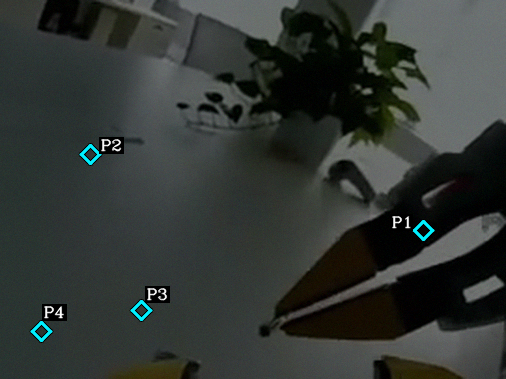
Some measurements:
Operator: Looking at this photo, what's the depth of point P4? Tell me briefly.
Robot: The camera is separated from point P4 by 21.4 cm.
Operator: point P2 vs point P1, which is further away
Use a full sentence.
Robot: From the camera's viewpoint, the farther of point P2 and point P1 is point P2.
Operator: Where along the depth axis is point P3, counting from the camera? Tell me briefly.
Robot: Point P3 appears at a camera distance of 27.7 cm.
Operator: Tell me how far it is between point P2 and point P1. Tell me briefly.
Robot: From point P2 to point P1 it is 40.5 cm.
